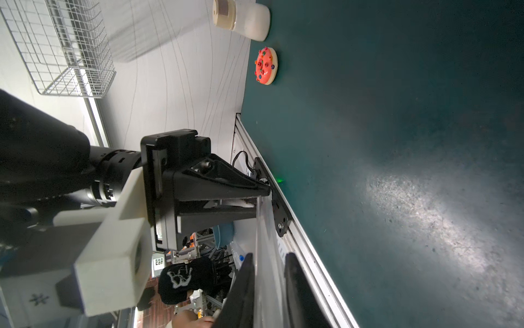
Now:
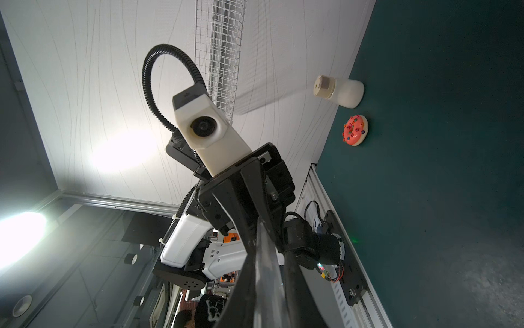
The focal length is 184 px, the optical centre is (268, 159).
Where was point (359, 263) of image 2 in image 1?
[284, 198]
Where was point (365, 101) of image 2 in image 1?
[273, 31]
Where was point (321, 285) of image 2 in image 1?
[258, 226]
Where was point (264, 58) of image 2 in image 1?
out of view
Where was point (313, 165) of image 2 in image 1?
[237, 114]
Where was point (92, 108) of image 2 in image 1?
out of view
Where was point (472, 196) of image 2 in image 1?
[359, 113]
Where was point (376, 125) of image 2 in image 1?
[285, 58]
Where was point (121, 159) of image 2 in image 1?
out of view
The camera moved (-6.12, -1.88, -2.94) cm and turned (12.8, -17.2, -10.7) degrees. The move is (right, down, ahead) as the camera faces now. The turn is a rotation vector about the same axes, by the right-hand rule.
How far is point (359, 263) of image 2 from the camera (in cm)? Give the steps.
In image 1: (284, 198)
Lens distortion: small, but non-square pixels can throw off triangulation
Estimated depth ≈ 37.2 cm
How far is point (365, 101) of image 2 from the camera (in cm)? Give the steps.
In image 1: (273, 31)
Lens distortion: small, but non-square pixels can throw off triangulation
Estimated depth ≈ 43.7 cm
